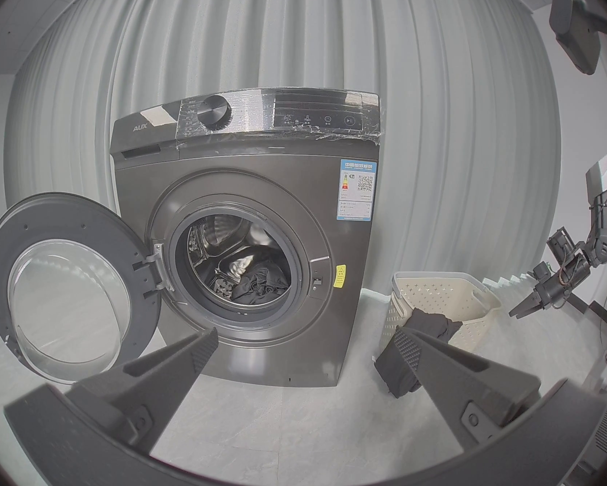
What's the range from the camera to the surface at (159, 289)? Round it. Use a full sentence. The distance from the camera to the surface at (159, 289) comes out to 41 centimeters.
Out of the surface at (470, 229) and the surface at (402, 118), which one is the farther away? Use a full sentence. Between the surface at (402, 118) and the surface at (470, 229), the one that lies farther from the camera is the surface at (470, 229).
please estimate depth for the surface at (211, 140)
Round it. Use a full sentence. In this image, the depth of the surface at (211, 140) is roughly 30 centimeters.
